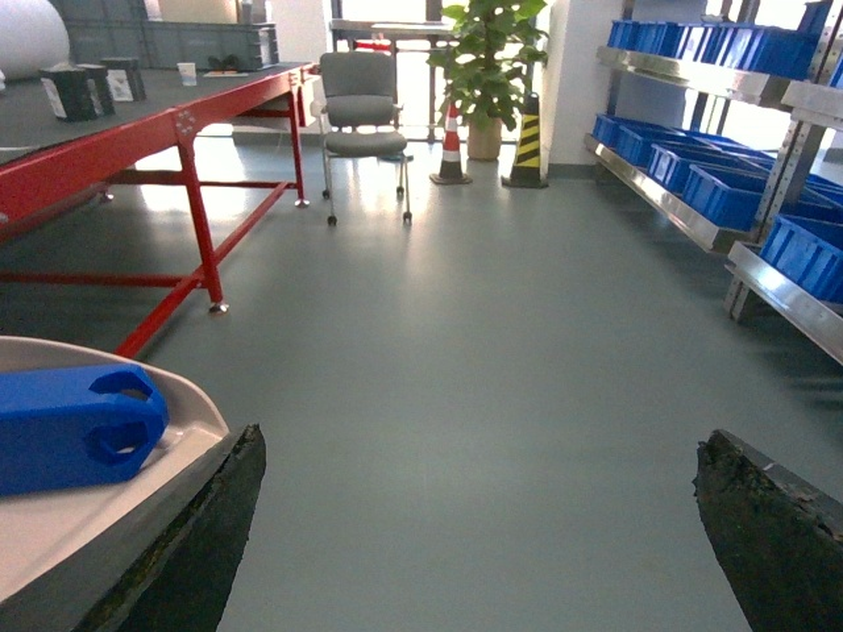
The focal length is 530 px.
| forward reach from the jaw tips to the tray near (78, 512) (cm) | 8.8 |
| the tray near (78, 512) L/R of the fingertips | left |
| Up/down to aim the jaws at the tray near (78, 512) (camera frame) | down |
